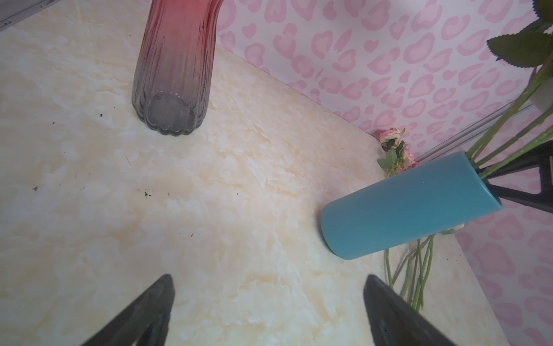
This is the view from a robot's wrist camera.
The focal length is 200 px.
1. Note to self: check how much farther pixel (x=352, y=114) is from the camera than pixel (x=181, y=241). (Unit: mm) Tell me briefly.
The depth of pixel (x=352, y=114) exceeds that of pixel (x=181, y=241) by 476 mm.
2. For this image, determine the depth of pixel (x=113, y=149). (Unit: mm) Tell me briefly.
The camera sees pixel (x=113, y=149) at a depth of 245 mm.
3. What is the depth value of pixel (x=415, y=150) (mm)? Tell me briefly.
Pixel (x=415, y=150) lies at roughly 850 mm from the camera.
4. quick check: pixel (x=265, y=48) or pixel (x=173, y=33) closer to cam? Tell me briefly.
Checking pixel (x=265, y=48) against pixel (x=173, y=33), the one with less depth is pixel (x=173, y=33).
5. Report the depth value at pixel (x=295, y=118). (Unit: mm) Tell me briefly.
Along the camera's viewing axis, pixel (x=295, y=118) is 518 mm out.
